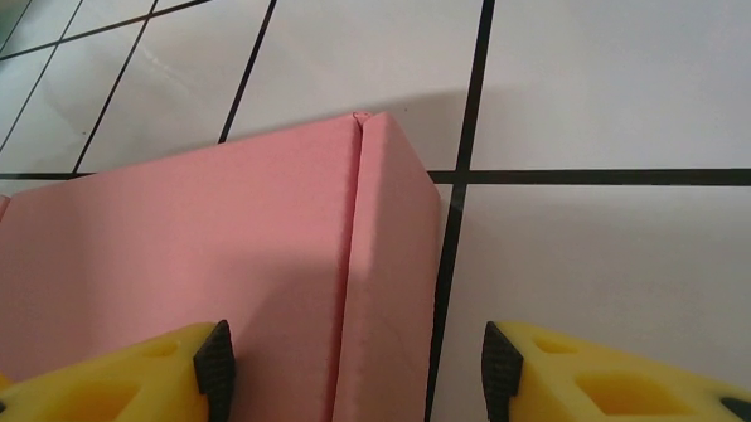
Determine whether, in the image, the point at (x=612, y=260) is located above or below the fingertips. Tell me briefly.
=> The point at (x=612, y=260) appears above the fingertips in the image.
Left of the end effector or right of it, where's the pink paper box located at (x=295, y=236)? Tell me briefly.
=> Left, as far as I can tell.
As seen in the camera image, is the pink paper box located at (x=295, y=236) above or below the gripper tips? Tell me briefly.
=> The pink paper box located at (x=295, y=236) appears above the gripper tips in the camera image.
